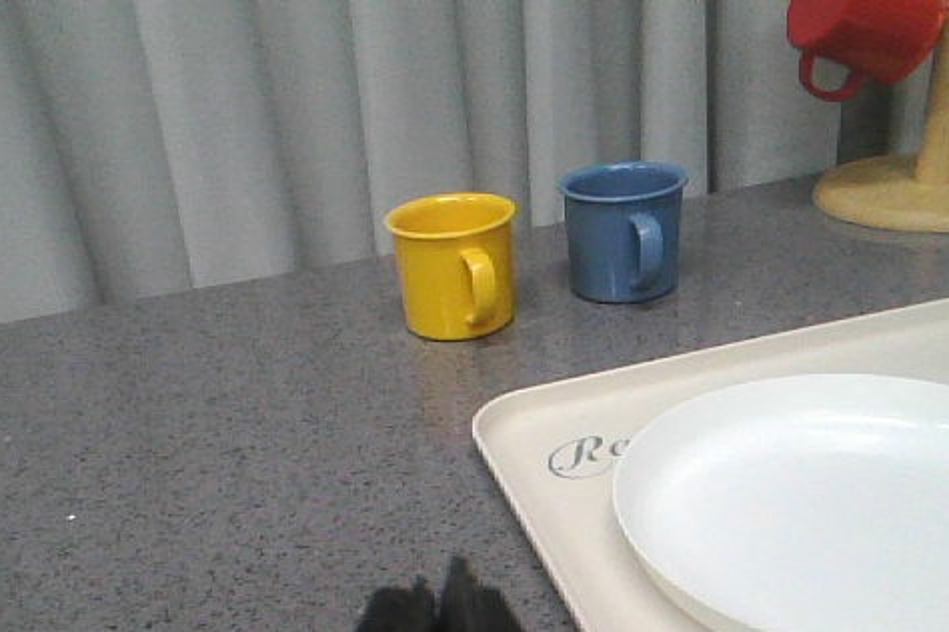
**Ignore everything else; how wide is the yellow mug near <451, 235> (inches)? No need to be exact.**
about 3 in

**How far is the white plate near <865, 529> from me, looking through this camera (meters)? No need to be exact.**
about 0.38 m

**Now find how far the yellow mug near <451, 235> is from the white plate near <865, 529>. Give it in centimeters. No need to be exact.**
about 28 cm

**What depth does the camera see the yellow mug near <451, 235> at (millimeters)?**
about 552 mm

